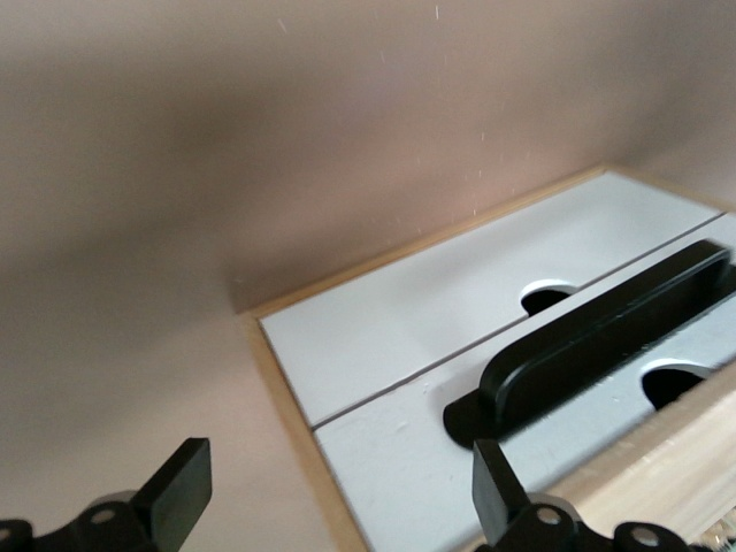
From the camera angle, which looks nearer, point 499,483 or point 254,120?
point 499,483

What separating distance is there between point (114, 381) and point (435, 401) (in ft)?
0.682

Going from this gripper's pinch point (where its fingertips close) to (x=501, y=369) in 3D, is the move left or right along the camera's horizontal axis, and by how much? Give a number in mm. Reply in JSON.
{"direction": "right", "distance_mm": 71}

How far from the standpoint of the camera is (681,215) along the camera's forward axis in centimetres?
32.4

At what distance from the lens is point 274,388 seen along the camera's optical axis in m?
0.251

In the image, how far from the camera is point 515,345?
219 millimetres

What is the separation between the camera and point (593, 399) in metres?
0.224

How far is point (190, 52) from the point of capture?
217 millimetres

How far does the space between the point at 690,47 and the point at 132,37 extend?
44.1cm

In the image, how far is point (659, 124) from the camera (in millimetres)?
422

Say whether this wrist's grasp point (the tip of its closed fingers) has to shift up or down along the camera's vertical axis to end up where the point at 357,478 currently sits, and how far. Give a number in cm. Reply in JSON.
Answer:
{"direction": "down", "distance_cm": 2.6}

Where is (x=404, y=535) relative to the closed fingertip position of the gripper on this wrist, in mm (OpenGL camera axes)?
(23, -39, -12)

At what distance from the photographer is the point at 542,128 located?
354mm

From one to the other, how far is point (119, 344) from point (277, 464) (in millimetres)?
195

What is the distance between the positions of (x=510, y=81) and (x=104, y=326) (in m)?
0.314

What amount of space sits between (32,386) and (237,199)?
16.5cm

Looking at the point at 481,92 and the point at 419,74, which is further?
the point at 481,92

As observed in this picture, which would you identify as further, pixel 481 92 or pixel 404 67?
pixel 481 92

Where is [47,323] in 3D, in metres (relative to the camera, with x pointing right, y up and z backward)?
(-0.183, -0.024, -0.249)

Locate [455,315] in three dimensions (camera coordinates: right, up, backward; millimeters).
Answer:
(52, -21, -275)

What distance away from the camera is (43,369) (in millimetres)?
261

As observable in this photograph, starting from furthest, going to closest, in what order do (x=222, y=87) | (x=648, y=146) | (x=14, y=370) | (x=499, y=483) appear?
1. (x=648, y=146)
2. (x=14, y=370)
3. (x=222, y=87)
4. (x=499, y=483)

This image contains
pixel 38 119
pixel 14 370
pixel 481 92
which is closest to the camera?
pixel 38 119

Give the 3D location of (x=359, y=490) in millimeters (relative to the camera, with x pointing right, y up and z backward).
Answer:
(-5, -91, -193)

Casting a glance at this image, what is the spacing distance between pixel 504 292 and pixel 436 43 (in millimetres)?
162

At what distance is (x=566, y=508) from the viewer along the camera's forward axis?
0.108 m

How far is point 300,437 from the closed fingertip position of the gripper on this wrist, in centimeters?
6.4
